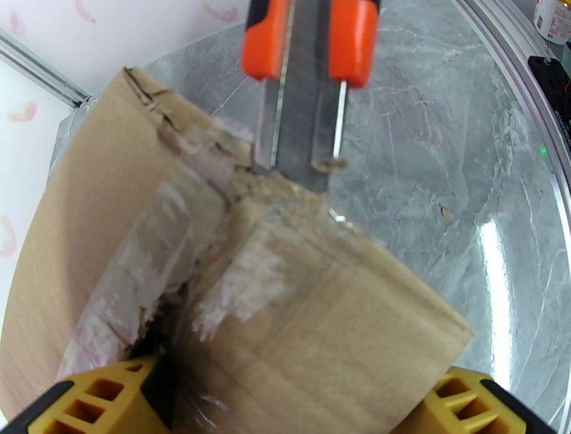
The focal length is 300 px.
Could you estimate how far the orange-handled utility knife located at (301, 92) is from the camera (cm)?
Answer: 6.1 cm.
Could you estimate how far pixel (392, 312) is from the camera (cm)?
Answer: 6.2 cm.
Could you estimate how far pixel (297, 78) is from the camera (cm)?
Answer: 6.1 cm.
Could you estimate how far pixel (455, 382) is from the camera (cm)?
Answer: 6.4 cm.
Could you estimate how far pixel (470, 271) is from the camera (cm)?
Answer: 20.2 cm.
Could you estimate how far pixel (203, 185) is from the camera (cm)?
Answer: 8.2 cm.
